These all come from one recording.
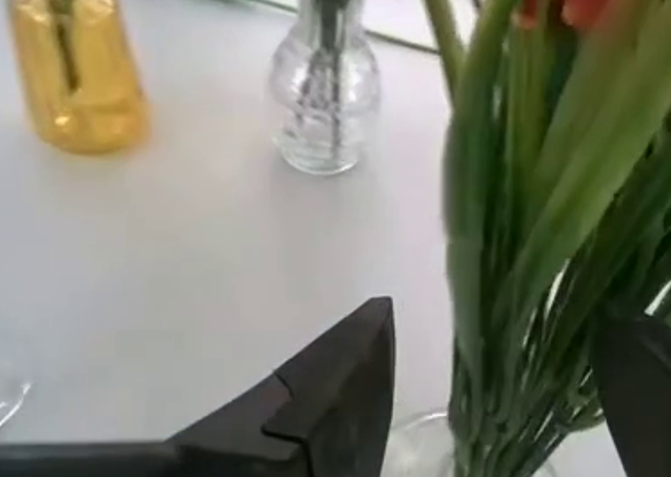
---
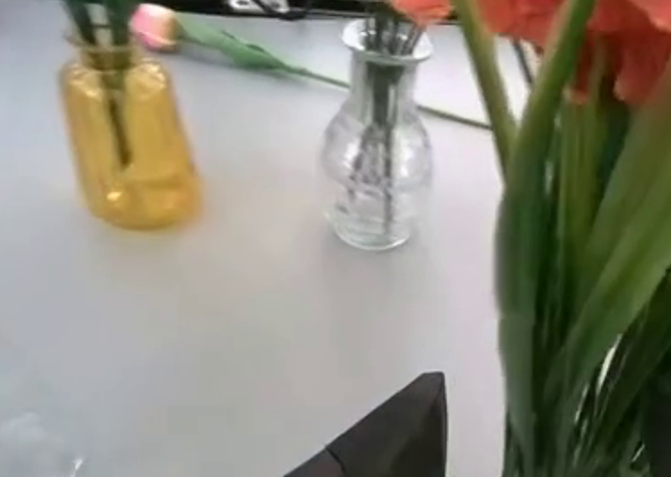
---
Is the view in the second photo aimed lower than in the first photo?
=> No
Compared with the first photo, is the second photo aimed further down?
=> No
